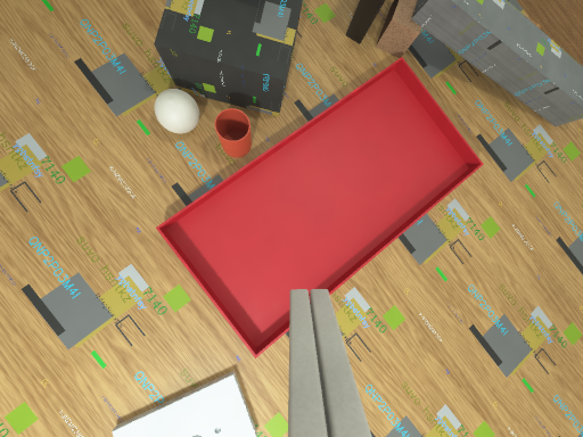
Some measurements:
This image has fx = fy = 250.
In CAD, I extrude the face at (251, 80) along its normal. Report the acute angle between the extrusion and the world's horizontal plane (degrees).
0

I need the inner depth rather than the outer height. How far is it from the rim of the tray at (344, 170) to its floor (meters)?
0.017

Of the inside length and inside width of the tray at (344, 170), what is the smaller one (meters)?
0.159

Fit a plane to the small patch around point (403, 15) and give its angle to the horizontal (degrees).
0

